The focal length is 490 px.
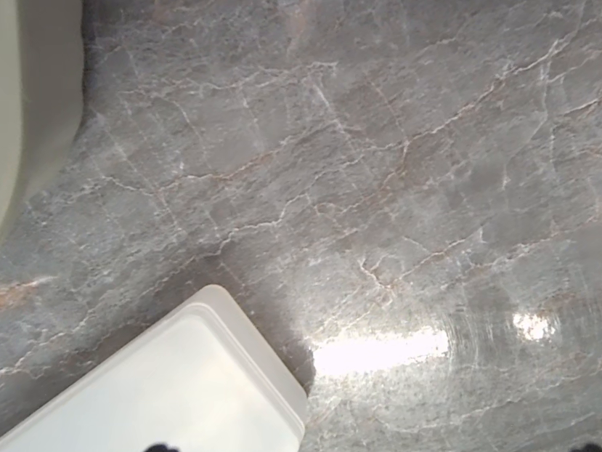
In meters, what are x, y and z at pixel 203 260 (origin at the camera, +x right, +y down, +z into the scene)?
(-0.037, 0.012, 0.205)

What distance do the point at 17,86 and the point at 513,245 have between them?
0.549 feet

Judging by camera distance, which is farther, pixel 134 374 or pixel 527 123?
pixel 134 374

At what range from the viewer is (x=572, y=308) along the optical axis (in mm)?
190

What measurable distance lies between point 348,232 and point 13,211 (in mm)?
109

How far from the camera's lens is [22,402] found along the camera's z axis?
0.235 meters

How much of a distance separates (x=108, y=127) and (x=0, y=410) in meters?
0.131

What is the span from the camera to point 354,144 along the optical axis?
184mm

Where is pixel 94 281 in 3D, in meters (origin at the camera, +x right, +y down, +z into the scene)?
(-0.082, 0.020, 0.214)

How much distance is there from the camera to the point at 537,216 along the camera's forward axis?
181 mm

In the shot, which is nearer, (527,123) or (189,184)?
(527,123)

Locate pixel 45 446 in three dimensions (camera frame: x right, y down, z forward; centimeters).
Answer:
(-9.6, 7.8, 20.8)

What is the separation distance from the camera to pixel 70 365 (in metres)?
0.227

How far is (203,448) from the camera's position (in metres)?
0.199

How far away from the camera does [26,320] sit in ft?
0.731

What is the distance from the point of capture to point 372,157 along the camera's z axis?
0.603 feet

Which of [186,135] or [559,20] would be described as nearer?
[559,20]

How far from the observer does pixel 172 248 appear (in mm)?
205

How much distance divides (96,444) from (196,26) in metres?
0.153

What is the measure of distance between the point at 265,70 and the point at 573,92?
114 millimetres

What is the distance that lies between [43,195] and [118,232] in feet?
0.100
